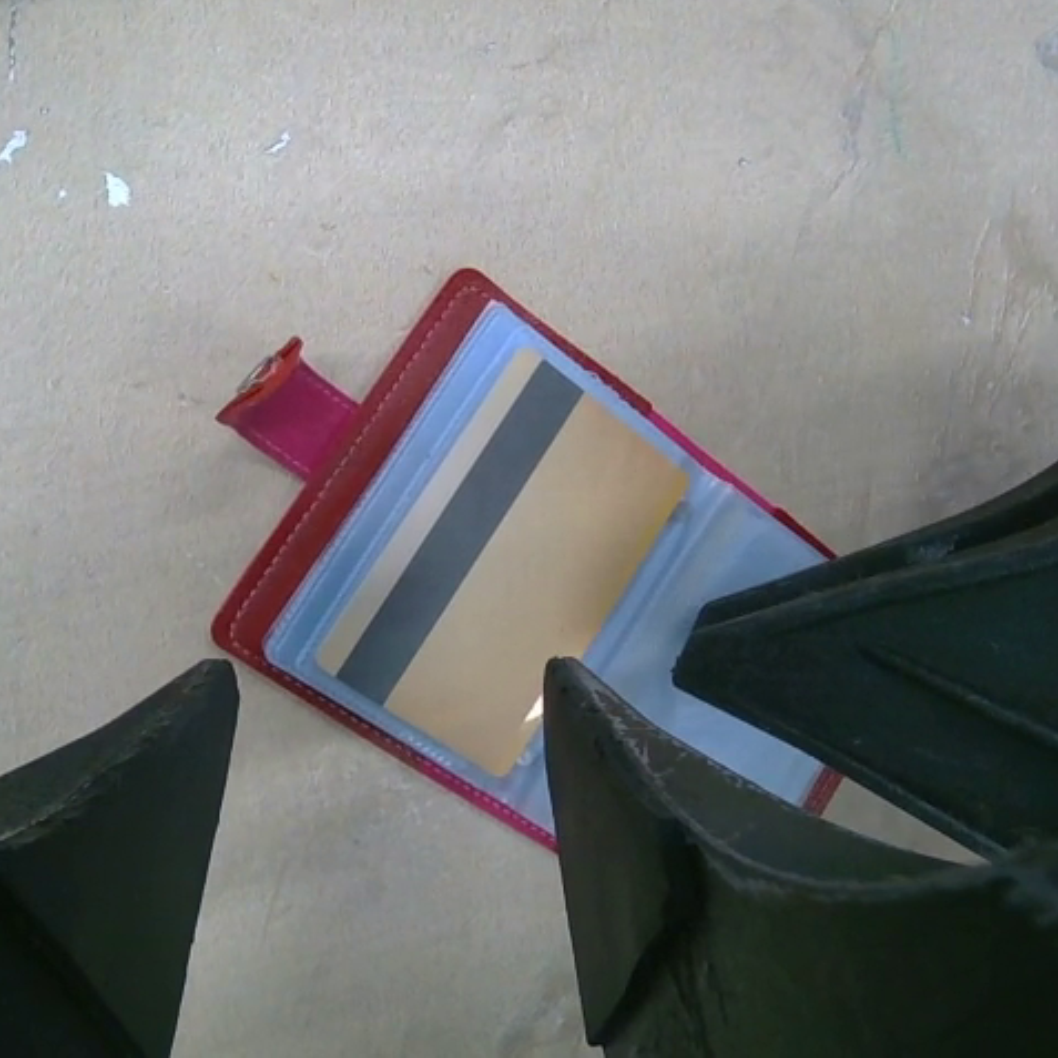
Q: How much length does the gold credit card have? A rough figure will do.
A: about 85 millimeters
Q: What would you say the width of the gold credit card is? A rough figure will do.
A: about 54 millimeters
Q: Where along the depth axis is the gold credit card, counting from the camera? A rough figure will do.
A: about 198 millimeters
